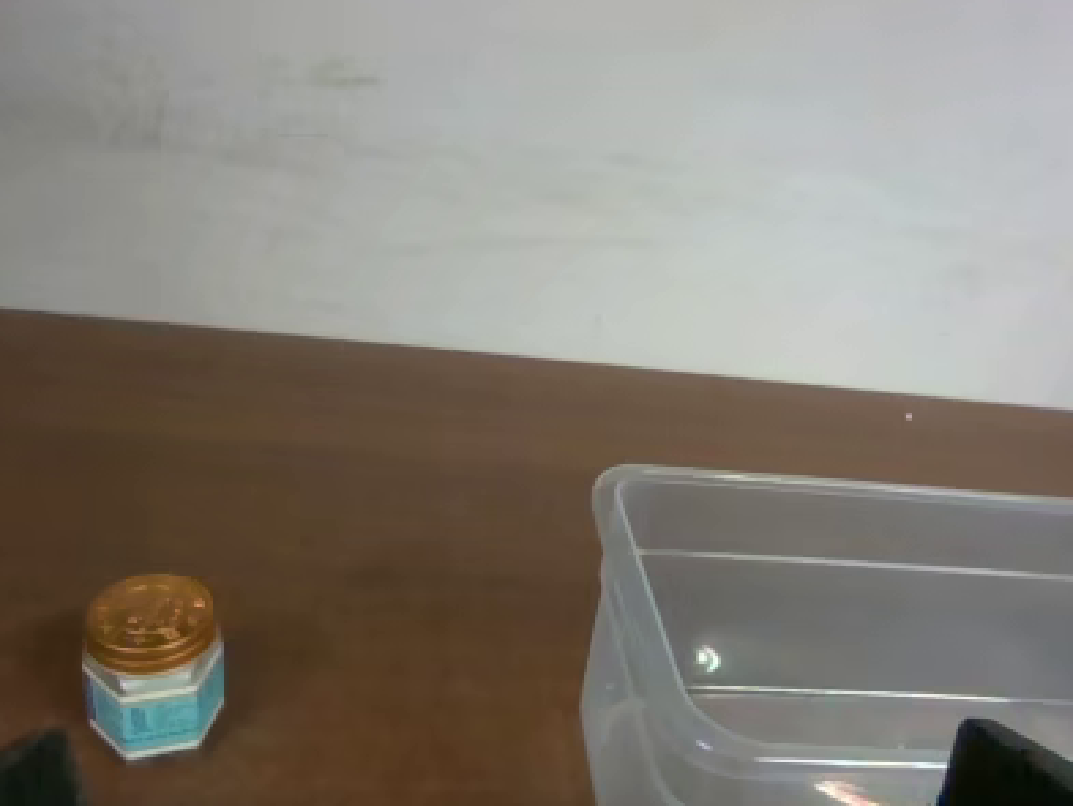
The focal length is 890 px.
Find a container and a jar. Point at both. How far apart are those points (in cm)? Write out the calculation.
Container: pixel (836, 616), depth ≈ 35.2 cm
Jar: pixel (151, 635), depth ≈ 27.6 cm
Offset in the image plane ≈ 24.1 cm
Depth offset = 35.2 - 27.6 = 7.6 cm
Straight-line distance = sqrt(offset in the image plane^2 + depth offset^2) = sqrt(24.1^2 + 7.6^2) = 25.3 cm
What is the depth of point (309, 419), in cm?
51.6
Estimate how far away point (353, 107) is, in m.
0.548
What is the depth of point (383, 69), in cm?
53.9
